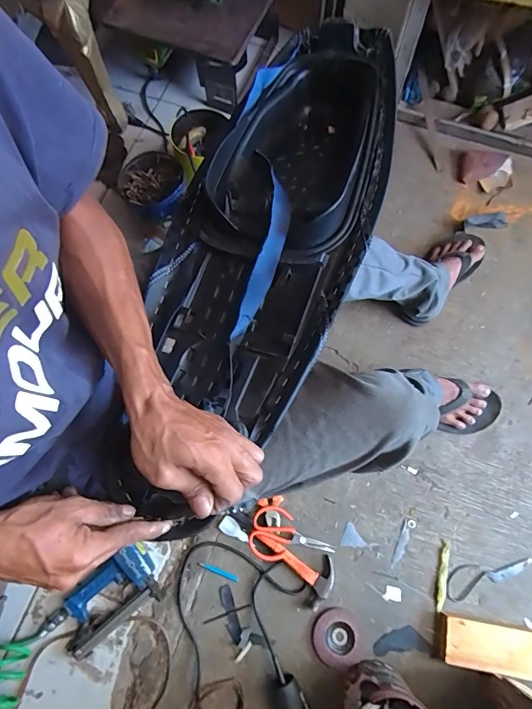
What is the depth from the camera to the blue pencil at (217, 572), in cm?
81.1
